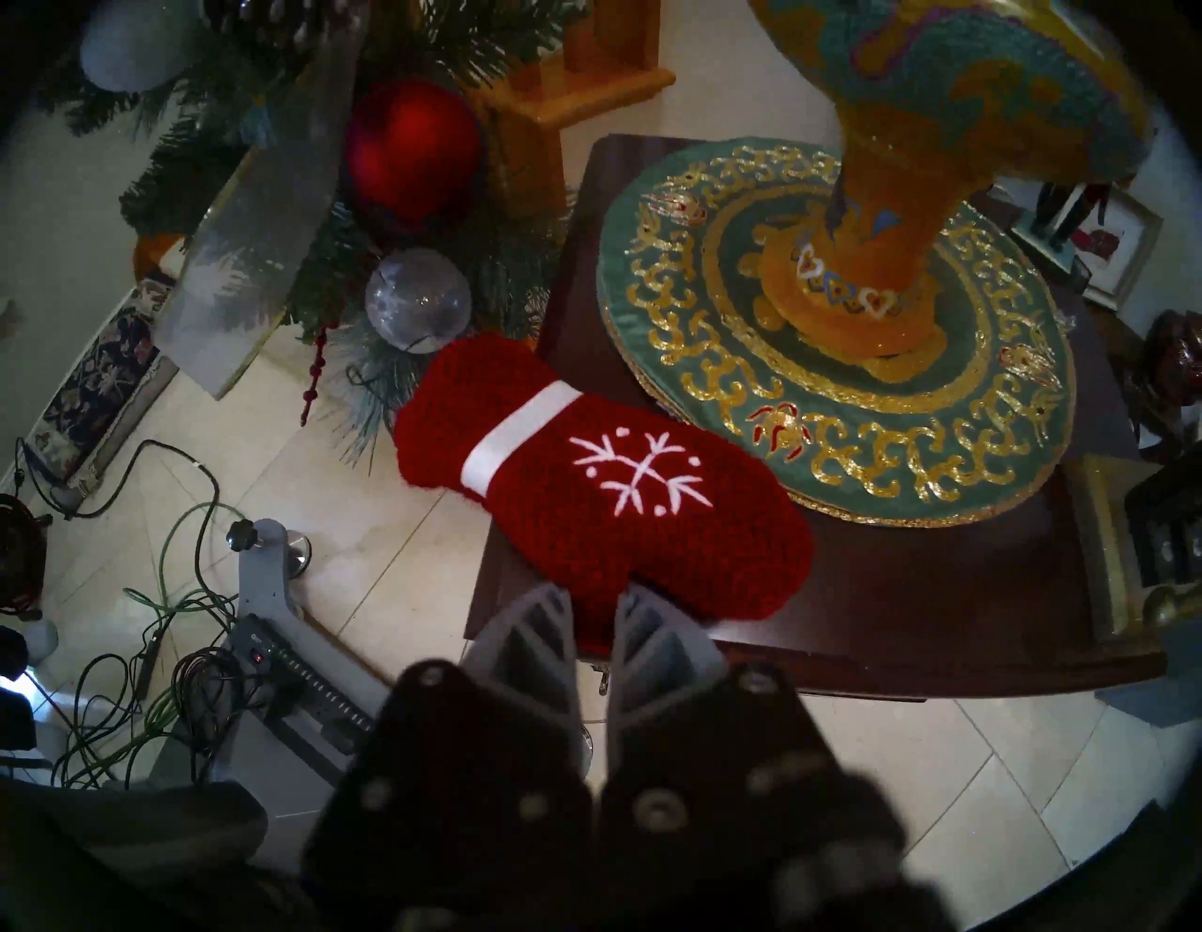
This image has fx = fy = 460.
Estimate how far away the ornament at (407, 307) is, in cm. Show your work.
Actual size ≈ 7.4 cm
Endpoints: (377, 332), (457, 268)
Size in the image = √((457 − 377)² + (332 − 268)²) = 102 px
Depth = focal length × actual size / size in the image = 460 × 7.4 / 102 = 33.4 cm
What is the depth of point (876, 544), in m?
0.163
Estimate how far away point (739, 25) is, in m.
0.554
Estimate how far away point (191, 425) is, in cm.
103.5
